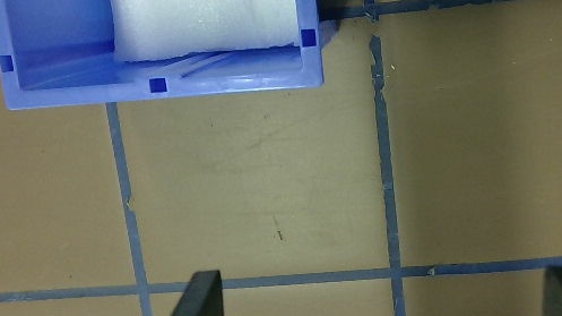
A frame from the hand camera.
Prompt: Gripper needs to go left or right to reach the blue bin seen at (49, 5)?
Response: left

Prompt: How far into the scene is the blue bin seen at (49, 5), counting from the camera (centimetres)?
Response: 35.9

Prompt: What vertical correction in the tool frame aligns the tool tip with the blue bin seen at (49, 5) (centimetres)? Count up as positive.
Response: 9.4

